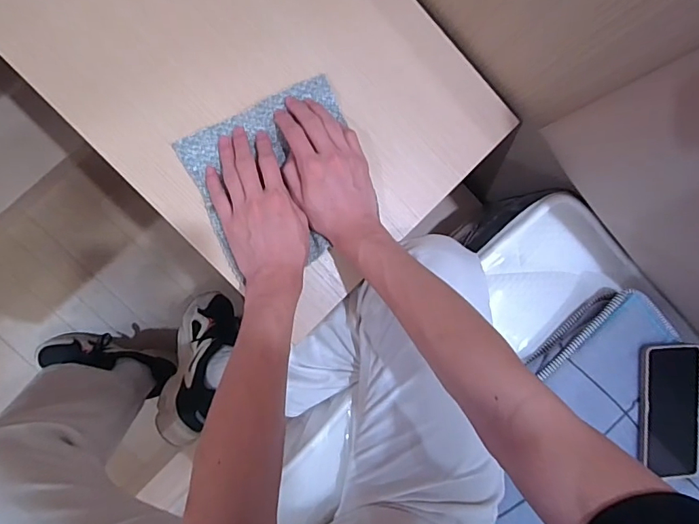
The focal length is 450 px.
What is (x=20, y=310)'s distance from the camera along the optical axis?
947 mm

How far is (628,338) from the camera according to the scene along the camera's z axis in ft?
1.812

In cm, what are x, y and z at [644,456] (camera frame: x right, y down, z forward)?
(36.4, 24.0, 55.5)

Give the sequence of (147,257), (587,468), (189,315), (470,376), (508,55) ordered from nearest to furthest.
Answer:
(587,468) → (470,376) → (508,55) → (189,315) → (147,257)

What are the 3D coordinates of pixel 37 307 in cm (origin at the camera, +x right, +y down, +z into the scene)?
(-65.7, 9.6, 95.0)

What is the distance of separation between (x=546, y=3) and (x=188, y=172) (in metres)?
0.413

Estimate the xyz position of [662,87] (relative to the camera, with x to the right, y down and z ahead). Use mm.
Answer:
(266, -149, 383)

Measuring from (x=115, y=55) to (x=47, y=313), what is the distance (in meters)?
0.684

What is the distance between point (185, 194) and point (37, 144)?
0.606 meters

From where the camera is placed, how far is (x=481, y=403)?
345 mm

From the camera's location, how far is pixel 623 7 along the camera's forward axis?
0.390 meters

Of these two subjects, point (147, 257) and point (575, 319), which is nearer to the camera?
point (575, 319)

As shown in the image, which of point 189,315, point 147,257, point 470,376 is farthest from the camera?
point 147,257

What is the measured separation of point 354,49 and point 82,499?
590mm

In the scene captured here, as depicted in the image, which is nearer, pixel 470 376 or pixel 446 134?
pixel 470 376

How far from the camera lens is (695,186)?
40.8 centimetres

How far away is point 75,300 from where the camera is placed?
0.960 meters

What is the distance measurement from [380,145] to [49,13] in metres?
0.392

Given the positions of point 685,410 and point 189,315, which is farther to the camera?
point 189,315

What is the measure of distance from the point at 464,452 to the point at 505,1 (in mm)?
481

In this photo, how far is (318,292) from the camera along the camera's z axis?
54.0 cm

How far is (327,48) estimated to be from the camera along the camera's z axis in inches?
21.08

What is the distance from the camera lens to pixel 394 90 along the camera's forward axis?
1.835 feet
